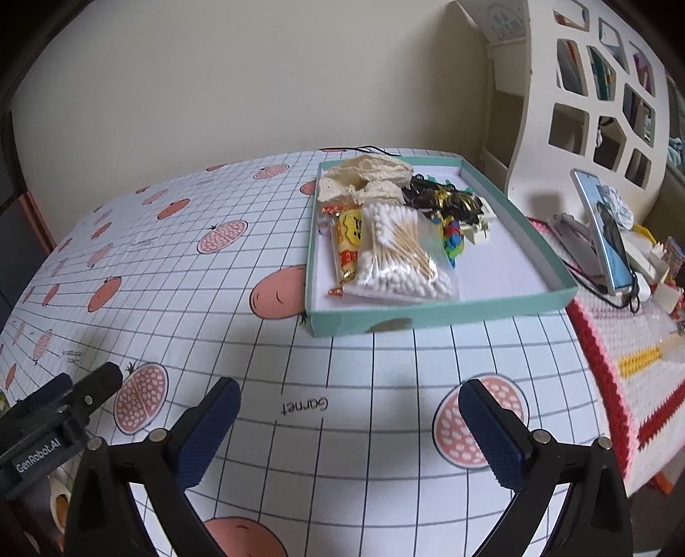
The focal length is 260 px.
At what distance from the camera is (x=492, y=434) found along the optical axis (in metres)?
0.070

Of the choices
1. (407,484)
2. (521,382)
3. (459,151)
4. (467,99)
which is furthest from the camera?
(459,151)

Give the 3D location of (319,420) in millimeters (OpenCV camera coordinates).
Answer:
(-17, 72, 148)

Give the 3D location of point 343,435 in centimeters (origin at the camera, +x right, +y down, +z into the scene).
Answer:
(-0.3, 7.8, 14.1)

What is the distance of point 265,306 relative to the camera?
21.2cm

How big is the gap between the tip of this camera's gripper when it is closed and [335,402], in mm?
37

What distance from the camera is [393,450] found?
132mm

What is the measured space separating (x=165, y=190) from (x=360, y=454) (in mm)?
675

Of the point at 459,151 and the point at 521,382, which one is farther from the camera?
the point at 459,151

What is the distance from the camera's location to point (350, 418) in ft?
0.485

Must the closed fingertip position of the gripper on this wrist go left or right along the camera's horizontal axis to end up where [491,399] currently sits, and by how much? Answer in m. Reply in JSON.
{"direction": "right", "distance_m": 0.051}

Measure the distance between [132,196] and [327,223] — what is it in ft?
2.356

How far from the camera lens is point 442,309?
0.170m

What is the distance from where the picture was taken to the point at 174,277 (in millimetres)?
251

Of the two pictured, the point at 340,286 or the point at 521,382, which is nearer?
the point at 521,382

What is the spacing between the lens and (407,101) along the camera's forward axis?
44.8 centimetres

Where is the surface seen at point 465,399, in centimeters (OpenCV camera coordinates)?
(4.7, 3.9, 9.4)

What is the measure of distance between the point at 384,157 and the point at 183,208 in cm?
35.5

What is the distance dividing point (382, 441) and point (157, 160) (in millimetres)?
886

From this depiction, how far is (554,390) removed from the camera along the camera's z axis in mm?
139

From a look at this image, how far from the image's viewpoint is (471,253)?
236 millimetres

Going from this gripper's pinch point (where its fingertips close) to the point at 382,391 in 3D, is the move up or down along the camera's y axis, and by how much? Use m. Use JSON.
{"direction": "down", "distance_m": 0.019}

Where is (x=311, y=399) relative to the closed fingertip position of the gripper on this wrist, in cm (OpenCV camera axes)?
(-2.4, 2.5, 2.8)

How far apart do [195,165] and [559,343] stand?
0.844 m

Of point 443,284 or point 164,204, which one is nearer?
point 443,284

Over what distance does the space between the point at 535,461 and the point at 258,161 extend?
0.620 metres

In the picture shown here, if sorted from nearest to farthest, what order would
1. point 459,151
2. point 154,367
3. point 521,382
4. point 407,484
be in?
point 407,484 → point 521,382 → point 154,367 → point 459,151
